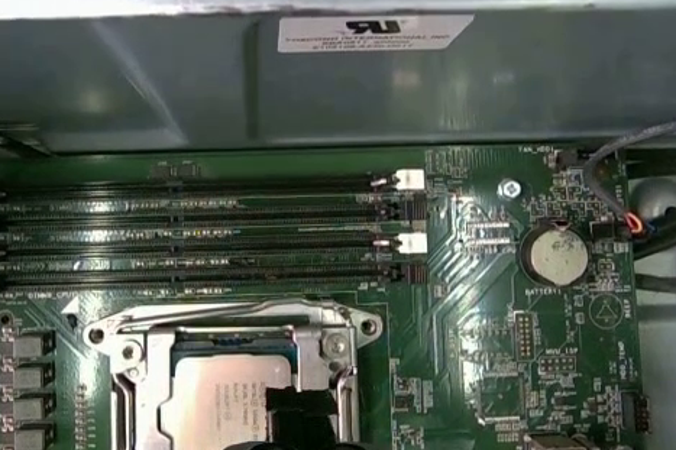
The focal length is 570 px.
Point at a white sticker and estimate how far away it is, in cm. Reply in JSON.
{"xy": [356, 32], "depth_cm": 9.4}
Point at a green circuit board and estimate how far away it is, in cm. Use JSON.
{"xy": [491, 356], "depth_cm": 19.9}
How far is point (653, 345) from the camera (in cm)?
21.5
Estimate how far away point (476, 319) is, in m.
0.200
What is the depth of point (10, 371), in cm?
19.5
